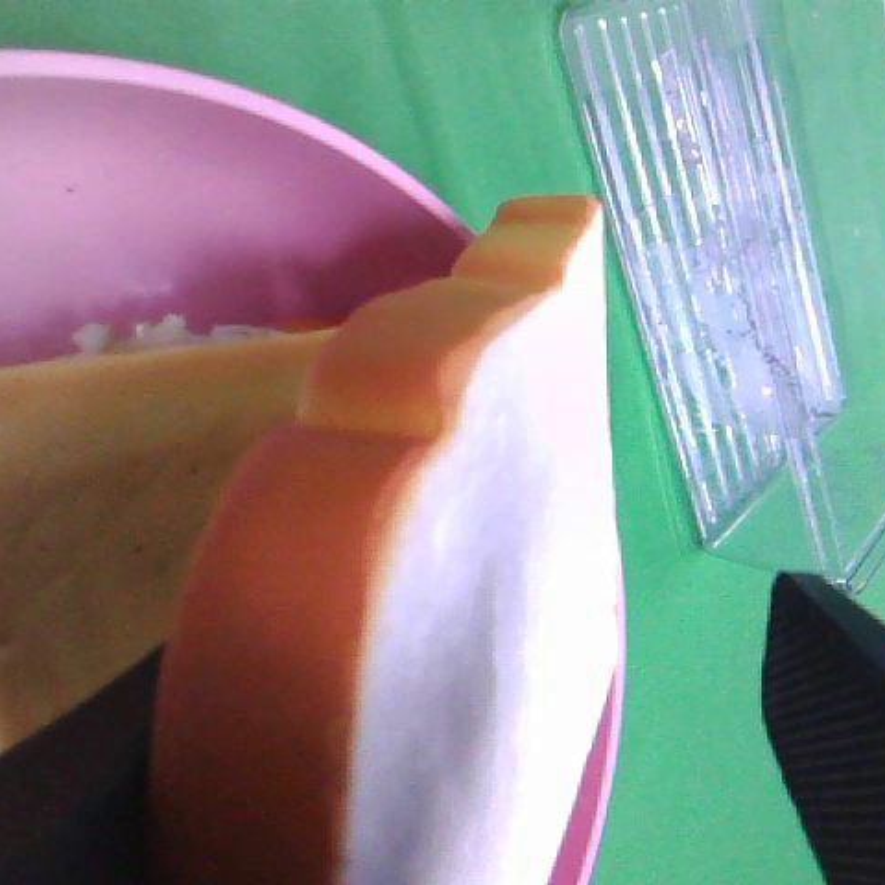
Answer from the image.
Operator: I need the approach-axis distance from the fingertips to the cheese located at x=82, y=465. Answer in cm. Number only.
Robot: 1.4
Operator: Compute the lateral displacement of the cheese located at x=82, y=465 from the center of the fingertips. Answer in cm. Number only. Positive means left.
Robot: 6.0
